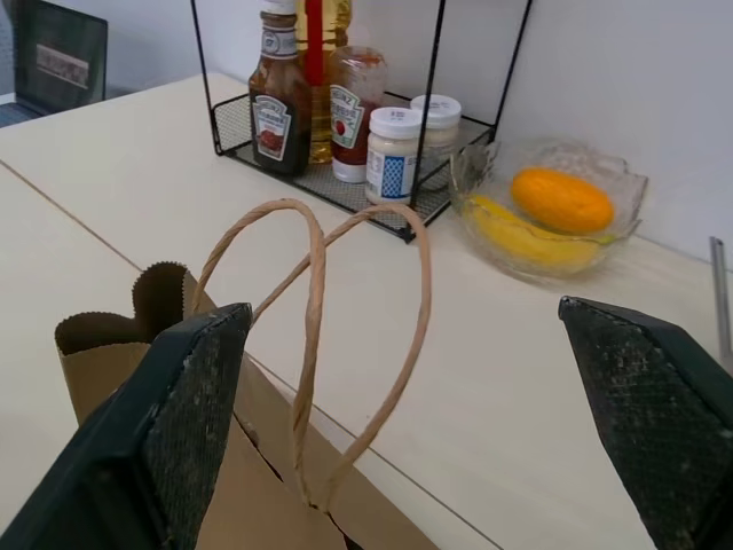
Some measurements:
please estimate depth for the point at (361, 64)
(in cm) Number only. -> 49
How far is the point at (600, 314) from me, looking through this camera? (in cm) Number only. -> 9
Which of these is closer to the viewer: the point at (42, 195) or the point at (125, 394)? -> point at (125, 394)
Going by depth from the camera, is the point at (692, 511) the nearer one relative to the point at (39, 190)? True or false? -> true
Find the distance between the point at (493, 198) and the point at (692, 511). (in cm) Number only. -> 48
